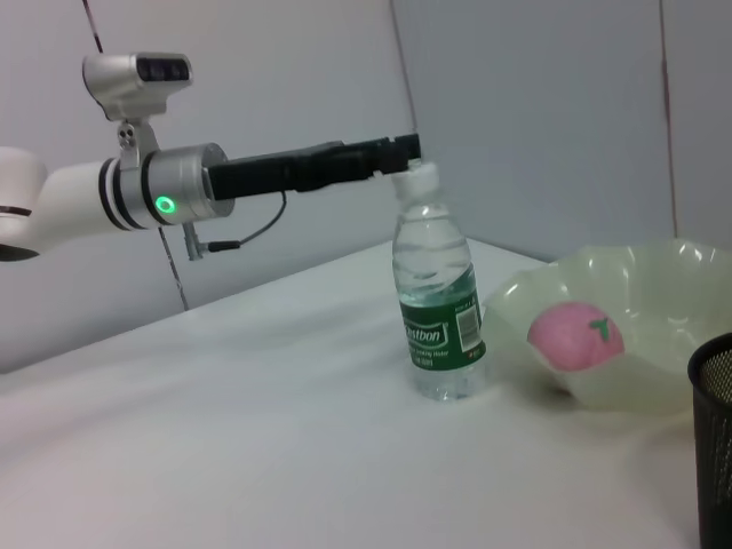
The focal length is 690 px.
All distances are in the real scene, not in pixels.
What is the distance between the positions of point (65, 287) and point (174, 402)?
0.959ft

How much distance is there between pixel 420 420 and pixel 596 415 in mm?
127

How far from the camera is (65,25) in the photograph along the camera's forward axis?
2.513 feet

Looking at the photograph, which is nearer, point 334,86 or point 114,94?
point 114,94

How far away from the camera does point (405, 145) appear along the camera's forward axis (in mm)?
478

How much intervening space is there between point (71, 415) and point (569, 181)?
20.97 inches

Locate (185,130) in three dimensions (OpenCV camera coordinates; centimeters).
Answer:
(-22.8, -17.6, 84.6)

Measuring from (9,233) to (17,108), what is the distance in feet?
0.976

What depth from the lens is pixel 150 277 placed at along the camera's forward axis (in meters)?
0.882

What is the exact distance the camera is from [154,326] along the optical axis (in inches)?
32.99

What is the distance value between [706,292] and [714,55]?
0.180m

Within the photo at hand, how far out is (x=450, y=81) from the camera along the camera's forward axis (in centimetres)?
82.9

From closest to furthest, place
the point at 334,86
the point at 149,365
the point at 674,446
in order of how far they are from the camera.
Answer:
the point at 674,446 < the point at 149,365 < the point at 334,86

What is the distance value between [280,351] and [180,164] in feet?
0.821

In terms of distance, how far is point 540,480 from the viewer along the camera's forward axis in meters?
0.433

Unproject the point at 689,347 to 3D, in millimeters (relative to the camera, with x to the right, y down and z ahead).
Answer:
(244, 55, 541)

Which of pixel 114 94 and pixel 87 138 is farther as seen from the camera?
pixel 87 138

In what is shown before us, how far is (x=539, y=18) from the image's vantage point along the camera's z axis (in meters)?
0.660

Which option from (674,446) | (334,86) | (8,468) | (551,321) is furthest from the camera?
(334,86)

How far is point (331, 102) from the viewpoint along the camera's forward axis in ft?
2.946

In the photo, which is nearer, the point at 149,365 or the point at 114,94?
the point at 114,94

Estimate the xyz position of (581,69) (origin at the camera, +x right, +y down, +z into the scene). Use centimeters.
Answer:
(18.8, -18.7, 63.2)

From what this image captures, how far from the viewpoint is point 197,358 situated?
72.4cm
